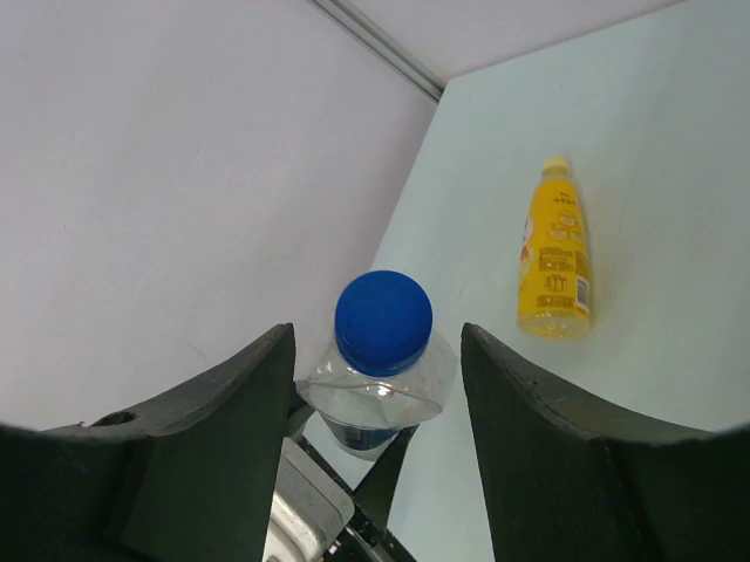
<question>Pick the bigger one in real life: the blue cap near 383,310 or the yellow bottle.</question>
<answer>yellow bottle</answer>
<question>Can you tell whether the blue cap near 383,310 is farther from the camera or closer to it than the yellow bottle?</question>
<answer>closer</answer>
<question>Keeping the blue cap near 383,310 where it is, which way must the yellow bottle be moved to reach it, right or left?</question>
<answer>left</answer>
